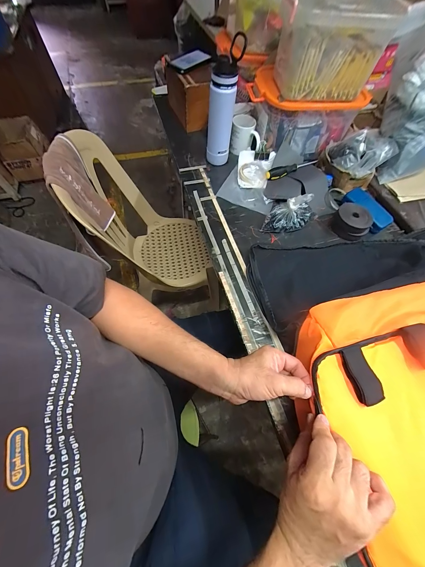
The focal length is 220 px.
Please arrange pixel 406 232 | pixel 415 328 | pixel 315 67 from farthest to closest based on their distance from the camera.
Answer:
pixel 406 232, pixel 315 67, pixel 415 328

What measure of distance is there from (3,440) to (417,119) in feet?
3.582

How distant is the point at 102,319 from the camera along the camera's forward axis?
34.5 centimetres

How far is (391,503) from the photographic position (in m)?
0.236

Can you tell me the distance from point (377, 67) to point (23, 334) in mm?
1345

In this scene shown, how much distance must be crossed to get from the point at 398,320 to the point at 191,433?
0.513 m

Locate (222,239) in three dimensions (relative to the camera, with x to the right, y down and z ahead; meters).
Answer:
(0.028, -0.124, 0.634)

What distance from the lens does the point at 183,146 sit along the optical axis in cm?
83.3

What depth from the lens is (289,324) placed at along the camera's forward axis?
0.450 metres

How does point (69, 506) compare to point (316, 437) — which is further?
point (316, 437)

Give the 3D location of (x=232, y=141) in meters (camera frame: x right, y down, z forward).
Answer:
(0.070, -0.485, 0.771)

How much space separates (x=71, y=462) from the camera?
19.0 cm

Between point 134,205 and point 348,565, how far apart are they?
1.160 metres

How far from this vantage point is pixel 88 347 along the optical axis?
254mm

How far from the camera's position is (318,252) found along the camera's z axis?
61.7 centimetres

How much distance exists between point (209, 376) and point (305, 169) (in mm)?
726

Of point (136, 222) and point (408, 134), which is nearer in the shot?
point (408, 134)

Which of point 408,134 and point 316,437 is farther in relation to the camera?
point 408,134

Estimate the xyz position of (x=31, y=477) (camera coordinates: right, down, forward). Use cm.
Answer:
(-13.1, 14.1, 16.1)

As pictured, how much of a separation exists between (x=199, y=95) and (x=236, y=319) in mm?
752

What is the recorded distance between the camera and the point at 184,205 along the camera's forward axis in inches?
52.13

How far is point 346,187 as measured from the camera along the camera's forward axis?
739 mm

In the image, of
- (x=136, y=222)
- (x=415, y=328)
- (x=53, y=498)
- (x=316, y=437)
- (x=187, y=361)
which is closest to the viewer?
(x=53, y=498)
